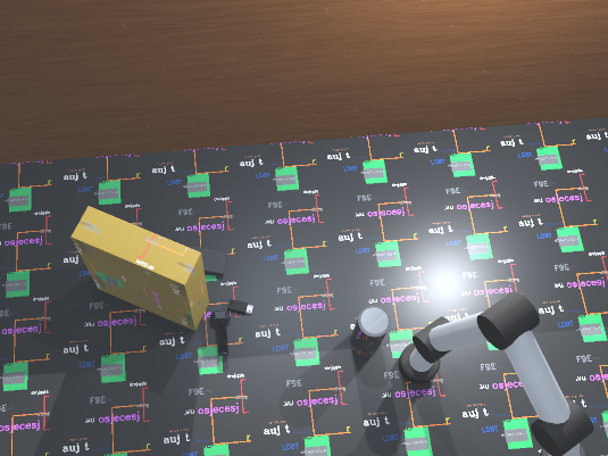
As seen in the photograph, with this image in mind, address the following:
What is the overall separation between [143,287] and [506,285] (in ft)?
2.182

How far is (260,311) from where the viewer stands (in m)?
1.523

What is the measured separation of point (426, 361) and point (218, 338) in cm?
36.8

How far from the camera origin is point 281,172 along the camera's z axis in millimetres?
1633

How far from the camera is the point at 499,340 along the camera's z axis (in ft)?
3.488

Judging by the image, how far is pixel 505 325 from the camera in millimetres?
1050

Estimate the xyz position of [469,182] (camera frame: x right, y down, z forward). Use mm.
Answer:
(320, -88, 1646)

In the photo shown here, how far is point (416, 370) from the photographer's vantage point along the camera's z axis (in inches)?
57.47

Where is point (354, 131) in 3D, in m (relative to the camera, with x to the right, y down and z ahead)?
(0.116, -0.225, 1.963)

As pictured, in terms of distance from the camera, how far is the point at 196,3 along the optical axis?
4.799 ft

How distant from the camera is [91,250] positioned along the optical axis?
4.280 feet

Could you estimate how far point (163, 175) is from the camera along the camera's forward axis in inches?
63.63

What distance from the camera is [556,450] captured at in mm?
1091

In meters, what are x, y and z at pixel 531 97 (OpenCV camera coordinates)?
(0.507, -0.293, 1.912)

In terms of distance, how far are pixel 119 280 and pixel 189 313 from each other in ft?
0.425

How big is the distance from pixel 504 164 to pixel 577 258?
22.7 centimetres

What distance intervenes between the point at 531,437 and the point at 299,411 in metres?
0.398

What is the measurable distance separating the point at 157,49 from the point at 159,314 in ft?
1.643
